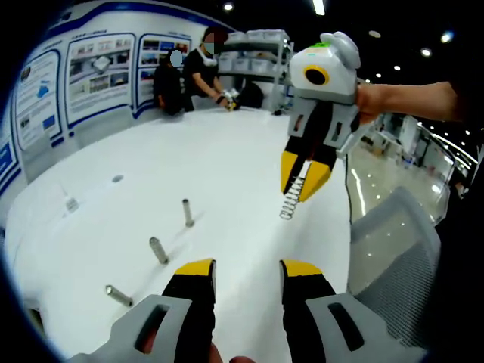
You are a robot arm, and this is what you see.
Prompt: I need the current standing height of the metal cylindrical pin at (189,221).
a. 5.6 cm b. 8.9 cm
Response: a

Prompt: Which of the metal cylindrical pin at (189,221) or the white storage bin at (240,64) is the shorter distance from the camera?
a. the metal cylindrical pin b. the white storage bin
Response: a

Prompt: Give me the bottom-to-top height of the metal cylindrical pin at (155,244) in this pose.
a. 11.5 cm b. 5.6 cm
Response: b

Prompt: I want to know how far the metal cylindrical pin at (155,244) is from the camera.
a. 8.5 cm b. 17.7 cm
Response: b

